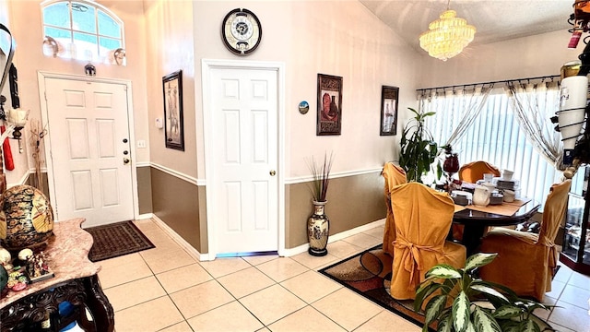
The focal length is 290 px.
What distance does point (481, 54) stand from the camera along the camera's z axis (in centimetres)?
405

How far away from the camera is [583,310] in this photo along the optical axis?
237 centimetres

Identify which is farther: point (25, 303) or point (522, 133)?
point (522, 133)

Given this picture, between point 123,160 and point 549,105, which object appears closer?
point 549,105

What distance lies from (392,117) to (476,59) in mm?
1357

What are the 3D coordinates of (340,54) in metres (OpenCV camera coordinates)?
(0.55, -1.35, 3.55)

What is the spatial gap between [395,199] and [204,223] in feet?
6.42

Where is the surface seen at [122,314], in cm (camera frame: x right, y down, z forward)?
(-132, 114, 224)

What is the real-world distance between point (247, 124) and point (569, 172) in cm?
265

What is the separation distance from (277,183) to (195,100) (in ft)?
3.96

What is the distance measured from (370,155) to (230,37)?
2.39m

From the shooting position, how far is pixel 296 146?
3.26m

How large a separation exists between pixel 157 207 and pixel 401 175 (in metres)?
3.43

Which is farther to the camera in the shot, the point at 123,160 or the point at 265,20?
the point at 123,160

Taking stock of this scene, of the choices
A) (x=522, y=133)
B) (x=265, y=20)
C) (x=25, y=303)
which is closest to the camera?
(x=25, y=303)

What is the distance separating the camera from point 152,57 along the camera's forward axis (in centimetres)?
400

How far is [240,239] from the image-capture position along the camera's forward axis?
10.7ft

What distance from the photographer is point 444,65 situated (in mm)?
4434

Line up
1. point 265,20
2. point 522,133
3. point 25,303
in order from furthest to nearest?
point 522,133, point 265,20, point 25,303

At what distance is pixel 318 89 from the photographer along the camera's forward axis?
338 cm

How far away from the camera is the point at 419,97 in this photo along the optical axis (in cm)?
474

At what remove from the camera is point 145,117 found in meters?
4.36

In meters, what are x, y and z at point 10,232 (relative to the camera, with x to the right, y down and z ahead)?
(-1.14, 0.27, 1.18)
